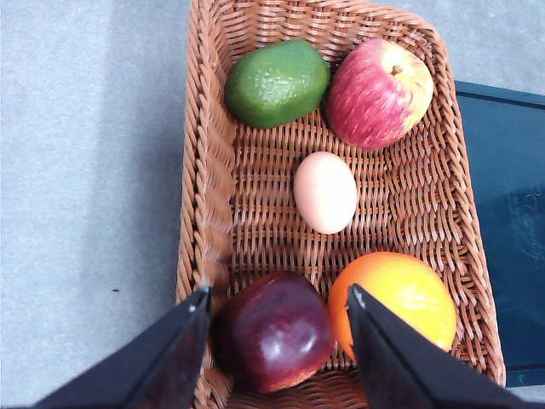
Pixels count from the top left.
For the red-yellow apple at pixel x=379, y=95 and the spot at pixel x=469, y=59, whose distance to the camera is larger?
The spot at pixel x=469, y=59
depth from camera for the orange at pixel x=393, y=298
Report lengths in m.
About 0.227 meters
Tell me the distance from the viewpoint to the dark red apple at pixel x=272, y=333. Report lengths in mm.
About 201 millimeters
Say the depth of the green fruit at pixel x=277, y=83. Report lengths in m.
About 0.254 meters
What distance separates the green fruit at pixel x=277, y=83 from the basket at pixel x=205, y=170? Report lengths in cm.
About 7.9 centimeters
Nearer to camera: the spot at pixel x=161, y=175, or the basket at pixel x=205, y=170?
The basket at pixel x=205, y=170
